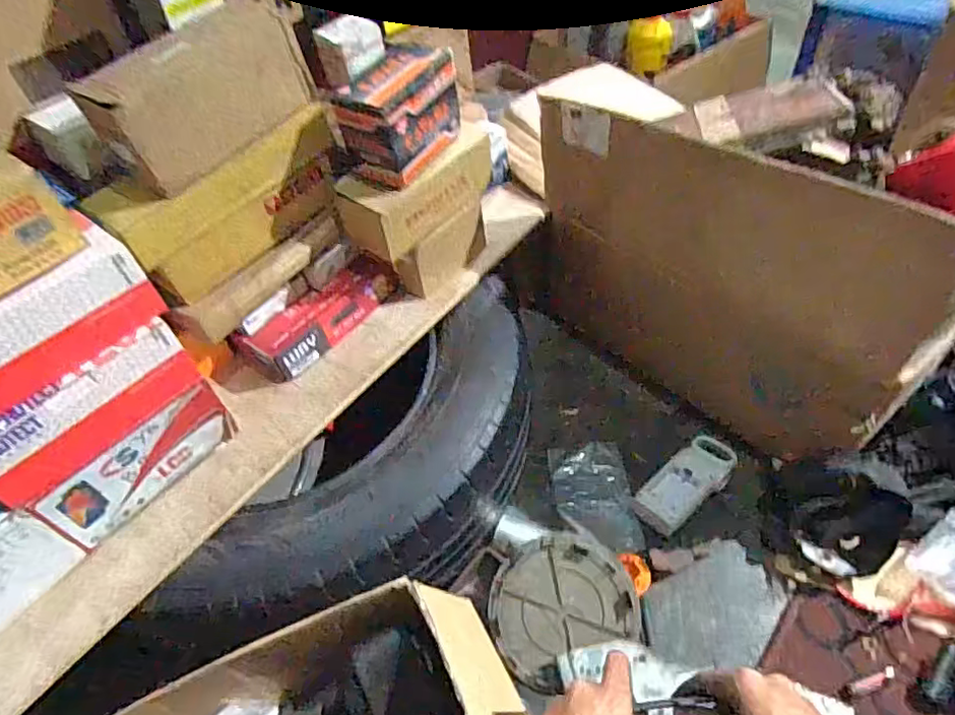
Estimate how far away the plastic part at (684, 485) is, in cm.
76.1
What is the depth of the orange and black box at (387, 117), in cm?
65.1
